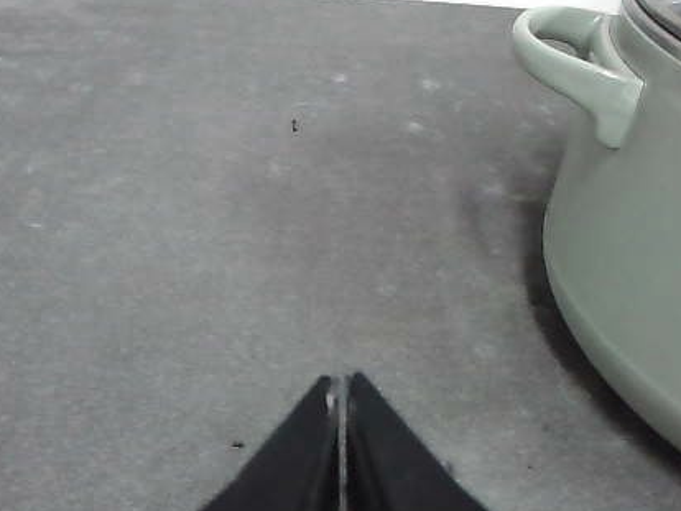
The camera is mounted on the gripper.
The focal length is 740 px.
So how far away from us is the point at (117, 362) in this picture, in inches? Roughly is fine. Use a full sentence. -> The point at (117, 362) is at a depth of 11 inches.
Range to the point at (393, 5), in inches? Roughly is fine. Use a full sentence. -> From the viewpoint of this photo, the point at (393, 5) is 28 inches away.
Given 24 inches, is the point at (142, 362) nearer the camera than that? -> Yes
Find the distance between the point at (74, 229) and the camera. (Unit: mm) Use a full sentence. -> In this image, the depth of the point at (74, 229) is roughly 360 millimetres.
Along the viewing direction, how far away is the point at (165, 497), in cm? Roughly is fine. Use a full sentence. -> In camera coordinates, the point at (165, 497) has a depth of 25 centimetres.
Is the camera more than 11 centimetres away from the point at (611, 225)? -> Yes
